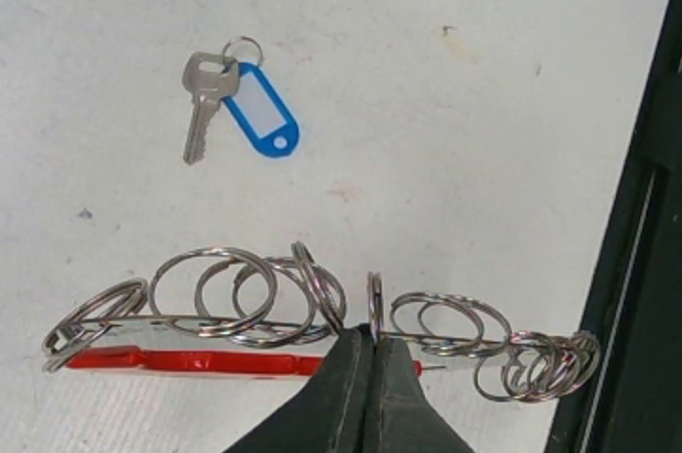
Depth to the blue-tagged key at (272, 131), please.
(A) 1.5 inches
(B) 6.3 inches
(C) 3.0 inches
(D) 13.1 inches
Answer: D
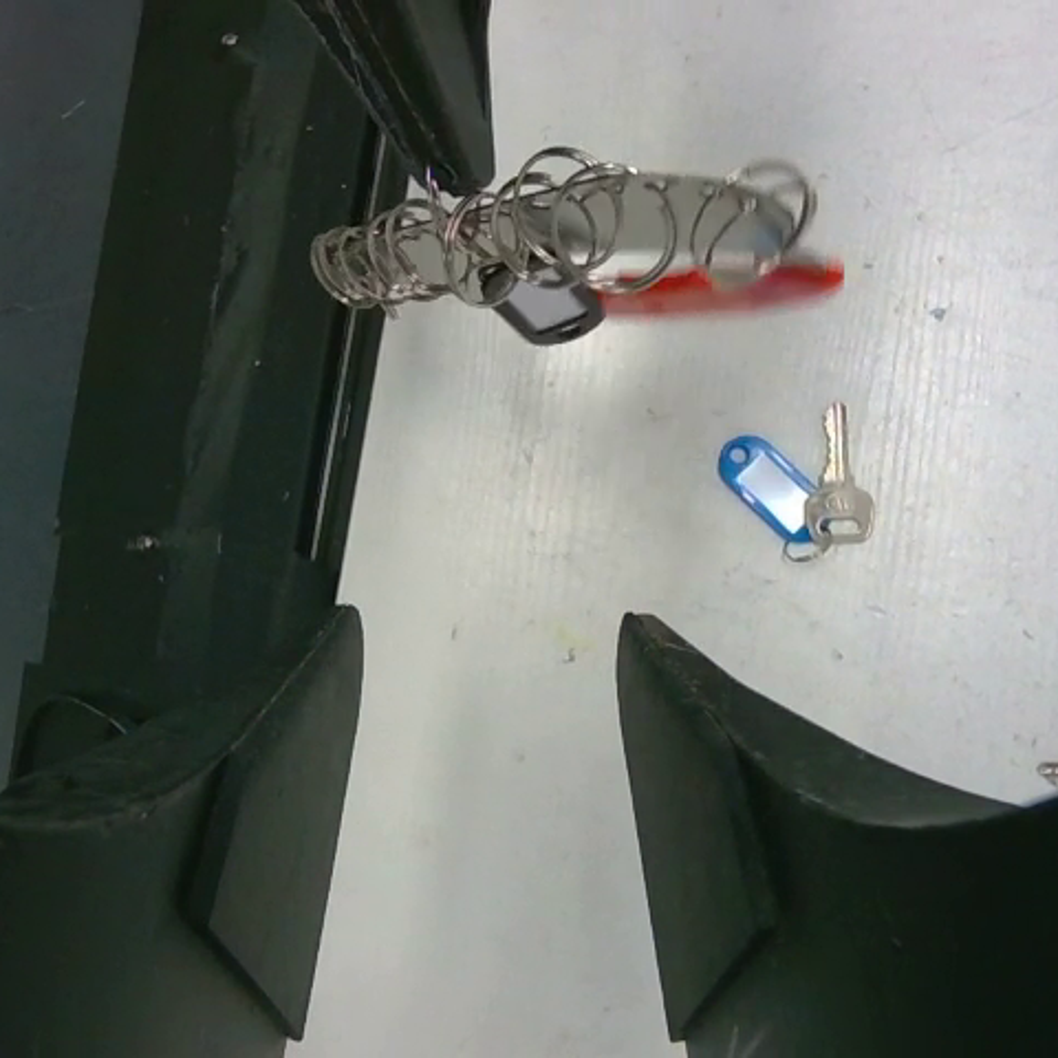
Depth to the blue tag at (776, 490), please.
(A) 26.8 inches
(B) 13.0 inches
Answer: B
